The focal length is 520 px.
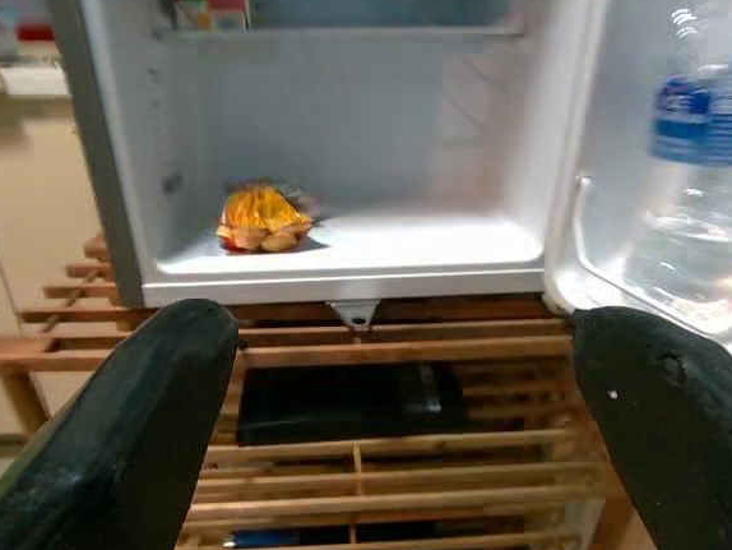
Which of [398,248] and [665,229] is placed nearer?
[665,229]

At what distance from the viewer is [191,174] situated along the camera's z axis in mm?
524

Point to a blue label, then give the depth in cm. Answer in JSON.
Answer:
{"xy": [708, 123], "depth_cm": 25.5}

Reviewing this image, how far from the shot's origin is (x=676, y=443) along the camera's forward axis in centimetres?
7.4

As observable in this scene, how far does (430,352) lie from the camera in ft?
1.309

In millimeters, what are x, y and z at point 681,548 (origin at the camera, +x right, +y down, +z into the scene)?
(45, 39, 74)

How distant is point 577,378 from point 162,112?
17.67 inches

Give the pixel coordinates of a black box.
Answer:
[350,407]

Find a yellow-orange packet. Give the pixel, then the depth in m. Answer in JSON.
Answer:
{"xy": [260, 218], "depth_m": 0.456}

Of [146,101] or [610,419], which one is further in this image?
[146,101]

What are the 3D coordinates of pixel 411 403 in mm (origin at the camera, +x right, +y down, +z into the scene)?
(49, 142, 566)

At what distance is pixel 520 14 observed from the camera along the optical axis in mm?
485

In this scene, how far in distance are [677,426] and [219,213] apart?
1.636ft

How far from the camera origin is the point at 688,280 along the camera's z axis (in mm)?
288

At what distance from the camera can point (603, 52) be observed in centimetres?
32.4

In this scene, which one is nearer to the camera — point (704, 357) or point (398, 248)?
point (704, 357)

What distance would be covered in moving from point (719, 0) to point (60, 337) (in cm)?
49.7

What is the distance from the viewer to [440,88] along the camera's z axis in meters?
0.558

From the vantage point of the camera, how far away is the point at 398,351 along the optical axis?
39.8 cm

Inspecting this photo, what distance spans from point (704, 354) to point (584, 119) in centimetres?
31.8
